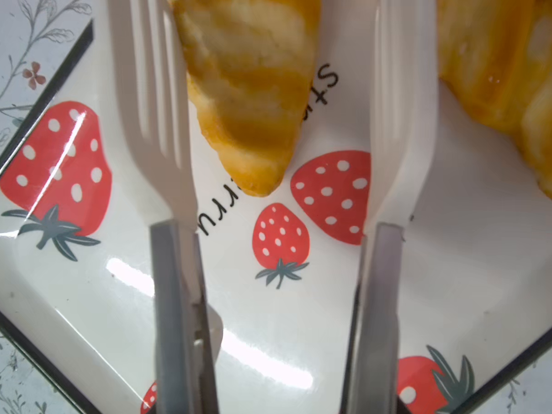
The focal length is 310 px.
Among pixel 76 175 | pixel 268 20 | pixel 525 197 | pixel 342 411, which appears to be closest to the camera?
pixel 342 411

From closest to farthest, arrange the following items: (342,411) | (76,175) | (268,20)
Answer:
(342,411)
(268,20)
(76,175)

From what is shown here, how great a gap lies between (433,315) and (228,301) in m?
0.114

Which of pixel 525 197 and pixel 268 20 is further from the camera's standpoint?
pixel 525 197

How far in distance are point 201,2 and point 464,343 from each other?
0.193 m

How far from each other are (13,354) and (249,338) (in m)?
0.165

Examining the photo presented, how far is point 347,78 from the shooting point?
0.157m

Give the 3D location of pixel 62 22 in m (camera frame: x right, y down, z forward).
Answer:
(-0.122, -0.098, 0.179)

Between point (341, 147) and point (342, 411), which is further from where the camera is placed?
point (341, 147)

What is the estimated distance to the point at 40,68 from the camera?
0.183m

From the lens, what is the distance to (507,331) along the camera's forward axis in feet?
0.515

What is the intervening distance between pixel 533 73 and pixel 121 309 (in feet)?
0.757

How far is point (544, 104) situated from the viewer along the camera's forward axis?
0.381 ft

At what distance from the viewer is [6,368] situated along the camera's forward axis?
20.7 centimetres

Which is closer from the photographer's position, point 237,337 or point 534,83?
point 534,83

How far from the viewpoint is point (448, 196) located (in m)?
0.157

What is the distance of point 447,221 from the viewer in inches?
6.21

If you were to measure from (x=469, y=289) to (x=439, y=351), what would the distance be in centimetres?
3.6

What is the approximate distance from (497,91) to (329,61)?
0.245 ft

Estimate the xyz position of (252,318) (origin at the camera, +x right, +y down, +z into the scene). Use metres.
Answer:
(-0.014, 0.061, 0.177)

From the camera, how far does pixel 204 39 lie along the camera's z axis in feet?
0.382

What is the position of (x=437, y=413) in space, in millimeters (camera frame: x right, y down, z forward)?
(85, 102, 158)

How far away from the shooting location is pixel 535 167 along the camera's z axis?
0.424 feet
